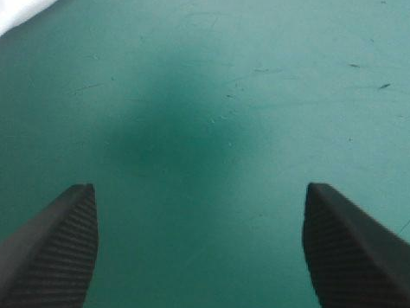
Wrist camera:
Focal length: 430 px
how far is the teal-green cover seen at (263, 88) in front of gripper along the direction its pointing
4 in

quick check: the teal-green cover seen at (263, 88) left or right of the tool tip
right

